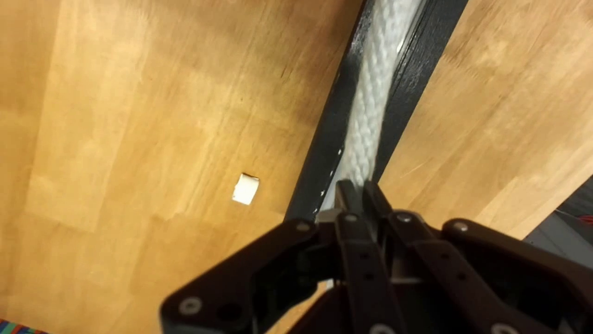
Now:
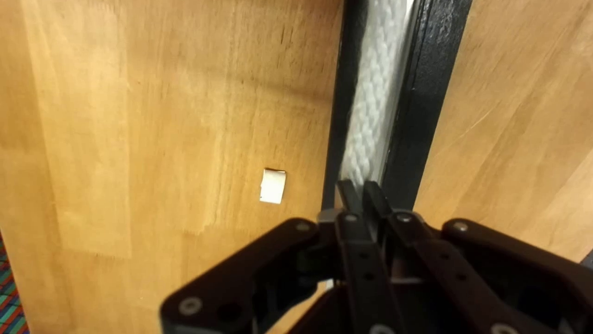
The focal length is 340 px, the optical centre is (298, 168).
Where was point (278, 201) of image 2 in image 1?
[247, 202]
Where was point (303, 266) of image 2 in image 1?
on the gripper
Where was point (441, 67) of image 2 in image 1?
[397, 126]
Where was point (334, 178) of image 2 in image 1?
[303, 192]
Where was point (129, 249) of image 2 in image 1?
[94, 223]
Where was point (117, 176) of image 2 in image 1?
[104, 154]
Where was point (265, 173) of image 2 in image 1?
[241, 177]
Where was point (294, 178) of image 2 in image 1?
[265, 185]
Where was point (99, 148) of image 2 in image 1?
[95, 126]
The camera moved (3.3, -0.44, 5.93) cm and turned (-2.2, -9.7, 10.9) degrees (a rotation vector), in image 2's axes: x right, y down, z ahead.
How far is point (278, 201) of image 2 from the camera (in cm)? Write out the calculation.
In image 1: (247, 202)
Lens distortion: small
Without the rotation = (247, 202) rotated by (2.2, 9.7, -10.9) degrees = (311, 192)
Parallax in x = 311 - 278 = 33 px
Pixels from centre = 311 - 298 = 13 px
Depth = (focal length * move right - pixels from centre * move ahead) / parallax = (340 * 3.3 - 13 * 5.93) / 33 = (1122 - 77.09) / 33 = 1044.91 / 33 = 31.7 cm
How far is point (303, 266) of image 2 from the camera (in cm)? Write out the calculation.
In image 1: it moves with the camera, so can't triangulate
Depth ~ 12.0 cm
